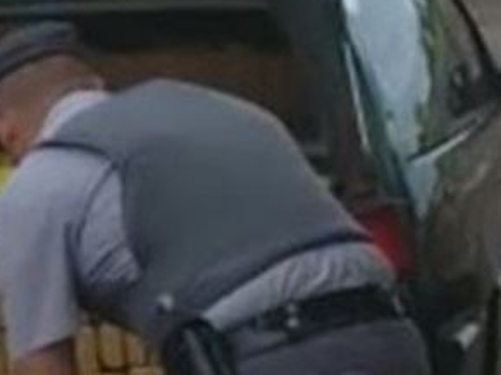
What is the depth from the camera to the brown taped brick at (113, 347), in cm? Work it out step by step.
Edges: (107, 324), (114, 370)
True span across the view ~ 9.3 cm
Span in the image = sqrt((114 - 107)**2 + (370 - 324)**2) = 47 px
Focal length ~ 3340 px
Distance = focal length * true span / span in the image = 3340 * 9.3 / 47 = 660.9 cm
